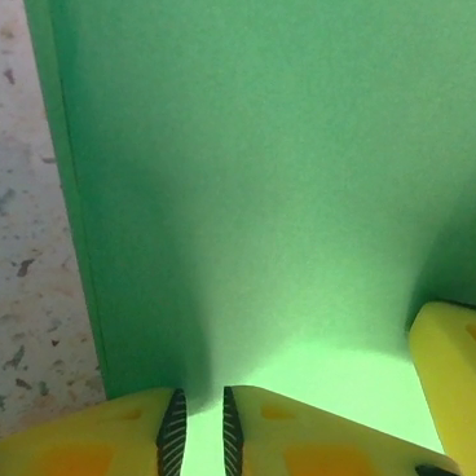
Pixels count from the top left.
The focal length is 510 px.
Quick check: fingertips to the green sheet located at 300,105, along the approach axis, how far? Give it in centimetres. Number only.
1.3
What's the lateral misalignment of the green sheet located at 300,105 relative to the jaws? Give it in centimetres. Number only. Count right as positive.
+1.6
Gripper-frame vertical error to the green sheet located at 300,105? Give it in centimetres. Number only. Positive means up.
+5.3
